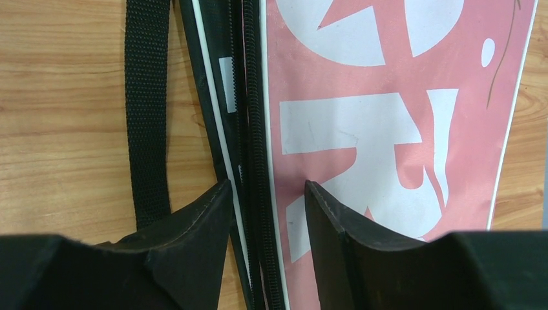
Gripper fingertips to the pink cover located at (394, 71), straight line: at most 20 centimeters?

Yes

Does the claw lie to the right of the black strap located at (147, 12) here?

Yes

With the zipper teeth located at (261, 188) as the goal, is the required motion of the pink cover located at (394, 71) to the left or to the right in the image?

left

